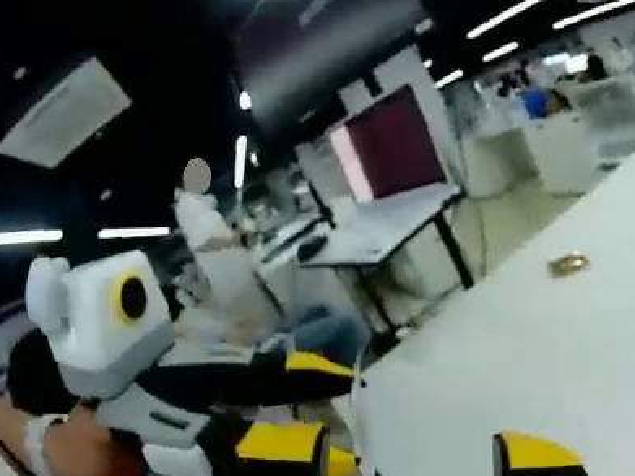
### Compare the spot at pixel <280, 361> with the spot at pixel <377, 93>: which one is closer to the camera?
the spot at pixel <280, 361>

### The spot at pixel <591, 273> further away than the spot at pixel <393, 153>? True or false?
false

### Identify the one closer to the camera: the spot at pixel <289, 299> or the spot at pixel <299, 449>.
the spot at pixel <299, 449>

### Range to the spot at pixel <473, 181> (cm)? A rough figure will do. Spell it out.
three hundred thirty centimetres

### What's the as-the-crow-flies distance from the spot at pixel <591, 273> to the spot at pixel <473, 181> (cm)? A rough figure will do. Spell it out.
three hundred twenty-six centimetres

